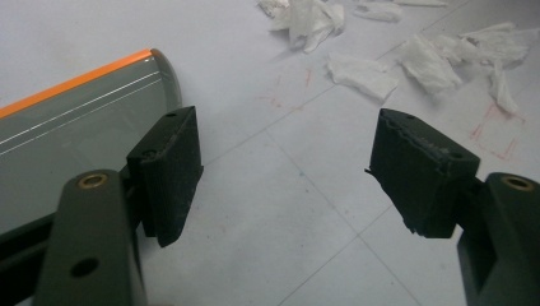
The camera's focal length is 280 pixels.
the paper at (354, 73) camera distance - 21.9 cm
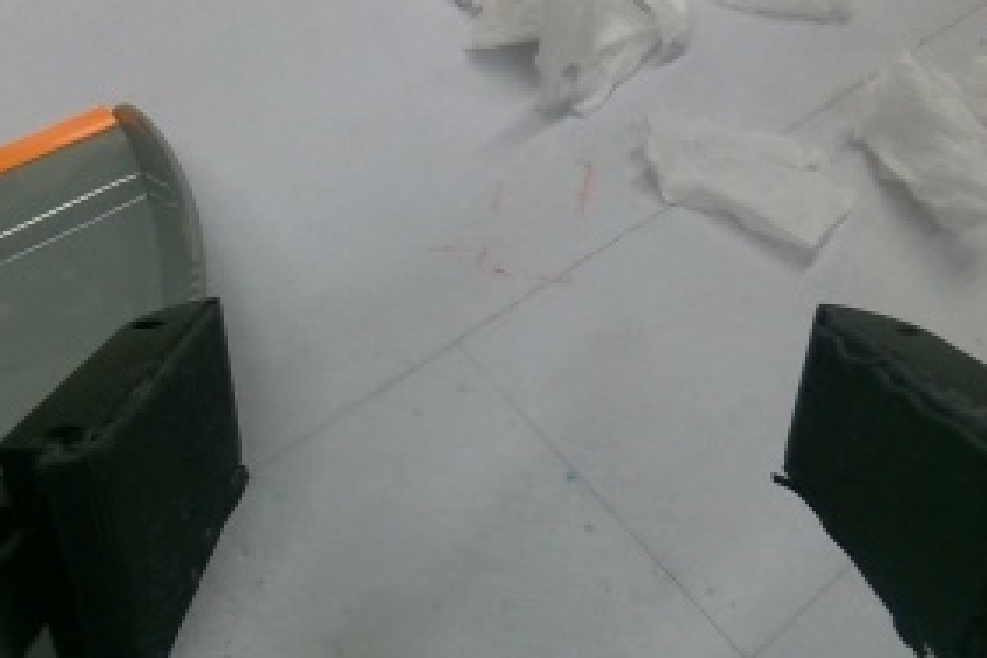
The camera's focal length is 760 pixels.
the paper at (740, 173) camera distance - 20.3 cm
